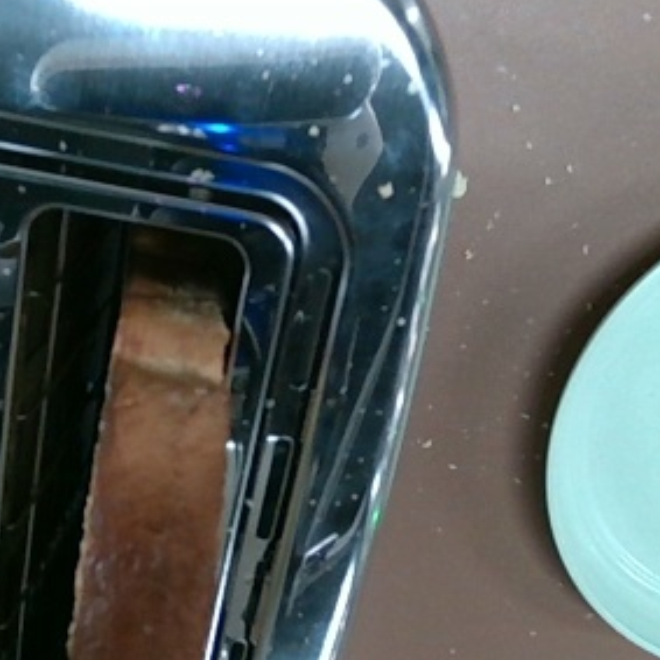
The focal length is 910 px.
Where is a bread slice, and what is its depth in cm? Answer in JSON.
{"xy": [155, 518], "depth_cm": 12.5}
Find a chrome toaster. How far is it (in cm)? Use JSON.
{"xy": [45, 40], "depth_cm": 13.3}
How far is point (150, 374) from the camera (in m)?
0.137
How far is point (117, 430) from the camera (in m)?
0.130
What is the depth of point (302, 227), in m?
0.144
